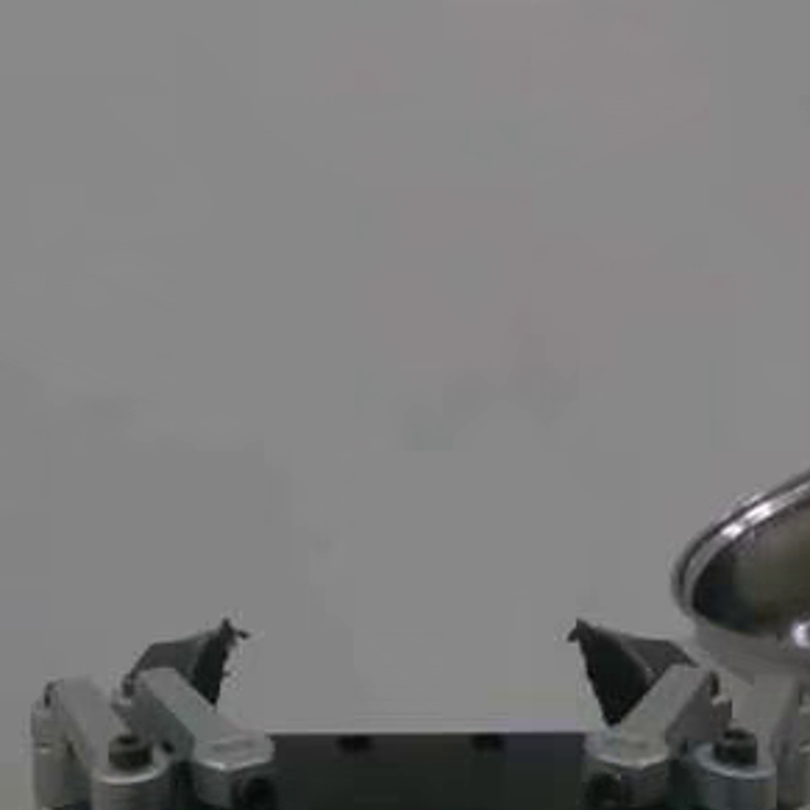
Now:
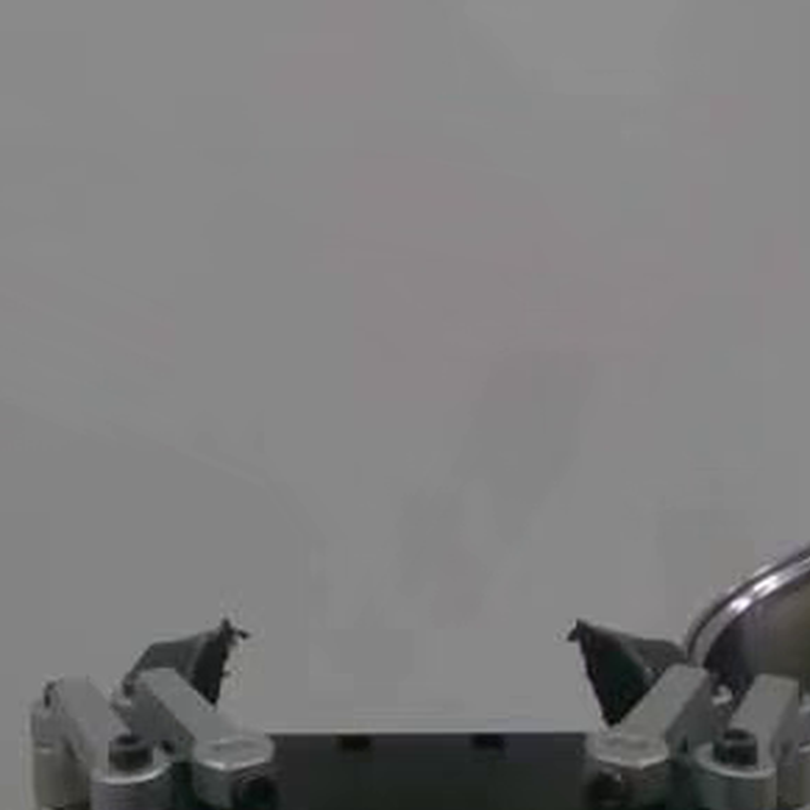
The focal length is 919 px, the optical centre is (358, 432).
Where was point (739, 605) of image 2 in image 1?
[731, 531]
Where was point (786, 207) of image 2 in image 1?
[785, 144]
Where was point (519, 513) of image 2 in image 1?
[517, 451]
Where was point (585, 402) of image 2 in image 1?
[584, 340]
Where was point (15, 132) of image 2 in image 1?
[13, 72]
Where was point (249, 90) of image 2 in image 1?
[247, 28]
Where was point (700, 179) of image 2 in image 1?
[699, 116]
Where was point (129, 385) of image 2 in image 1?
[131, 326]
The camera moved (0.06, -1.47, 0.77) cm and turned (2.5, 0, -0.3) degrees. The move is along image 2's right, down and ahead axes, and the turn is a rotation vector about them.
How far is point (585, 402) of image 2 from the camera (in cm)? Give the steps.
Same point in image 1: (584, 340)
Lens distortion: small
Corrected for the turn = (584, 340) rotated by (-2.5, 0, 0.3) degrees = (584, 382)
Disparity in y = 382 - 402 = -20 px
Pixels from centre = 382 - 432 = -50 px
Depth = (focal length * move down - pixels from centre * move ahead) / disparity = (919 * (-1.47) - (-50) * 0.77) / (-20) = (-1350.93 - (-38.5)) / (-20) = -1312.43 / (-20) = 65.6 cm
